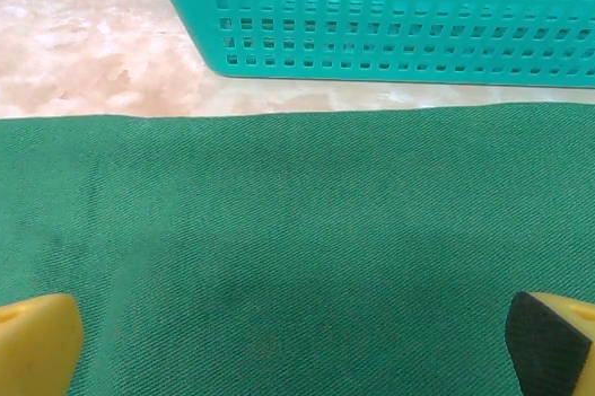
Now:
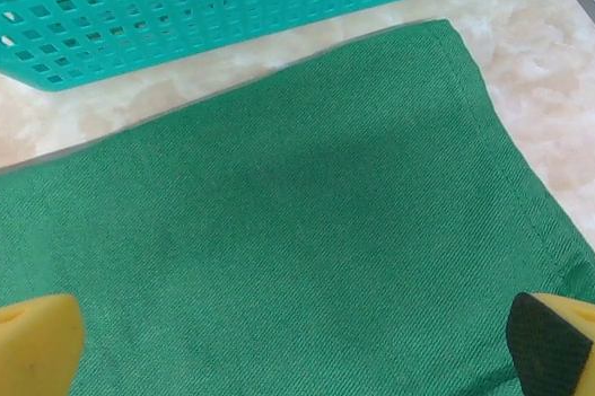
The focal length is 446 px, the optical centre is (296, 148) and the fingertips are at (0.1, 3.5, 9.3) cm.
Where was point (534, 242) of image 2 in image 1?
out of view
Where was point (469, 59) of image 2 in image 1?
out of view
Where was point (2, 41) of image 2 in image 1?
[218, 1]
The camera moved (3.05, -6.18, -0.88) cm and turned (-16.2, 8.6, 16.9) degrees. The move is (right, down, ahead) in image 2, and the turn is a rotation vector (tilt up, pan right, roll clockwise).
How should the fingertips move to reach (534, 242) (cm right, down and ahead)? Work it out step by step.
In image 1: out of view, so can't triangulate
Estimated depth ≈ 20.0 cm
Right of the camera ≈ 10.8 cm
Down from the camera ≈ 4.3 cm
Offset = (right, down, depth) - fingertips = (10.8, 4.3, 20.0) - (0.1, 3.5, 9.3) = (10.7, 0.8, 10.7) cm
If I closed now, would that point be between the fingertips? no
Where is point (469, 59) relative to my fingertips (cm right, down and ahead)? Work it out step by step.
In image 1: out of view, so can't triangulate
Estimated depth ≈ 23.2 cm
Right of the camera = (x - centre x) × depth / focal length = (469 - 296) × 23.2 / 446 = 9.0 cm
Down from the camera = (y - centre y) × depth / focal length = (59 - 148) × 23.2 / 446 = -4.6 cm
Offset = (right, down, depth) - fingertips = (9.0, -4.6, 23.2) - (0.1, 3.5, 9.3) = (8.9, -8.1, 13.9) cm
If I closed now, would that point be between the fingertips? no
